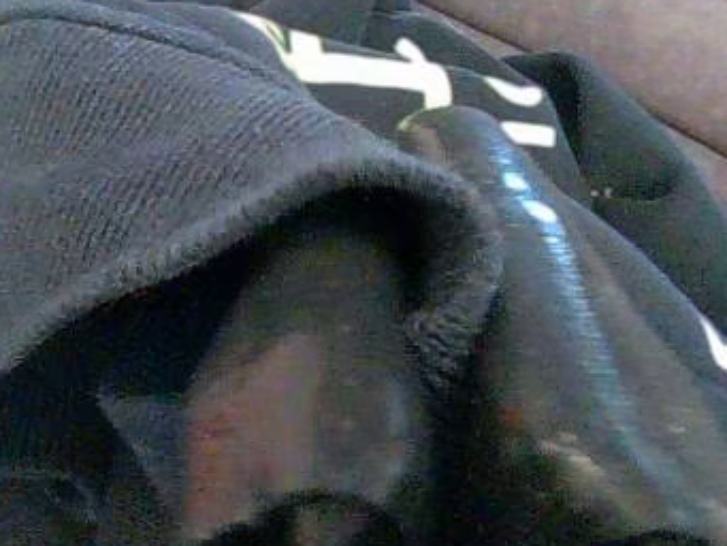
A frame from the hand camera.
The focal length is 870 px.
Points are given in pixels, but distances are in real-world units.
range the spot at column 676, row 99 to the spot at column 627, row 5:
10 centimetres.
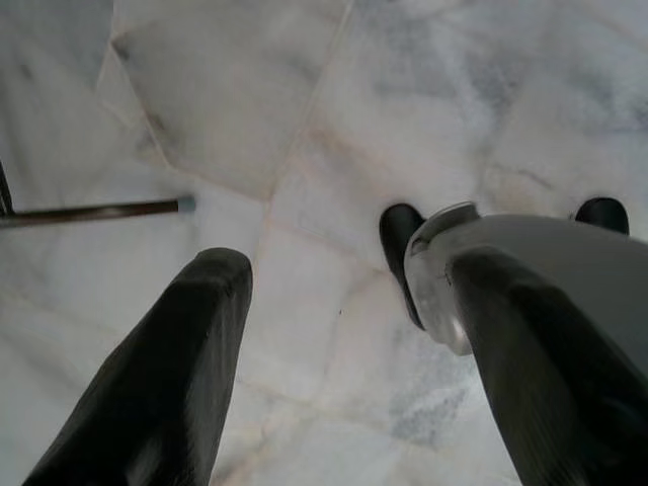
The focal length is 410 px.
range the spot at column 327, row 103 to the spot at column 47, row 270:
52 centimetres.
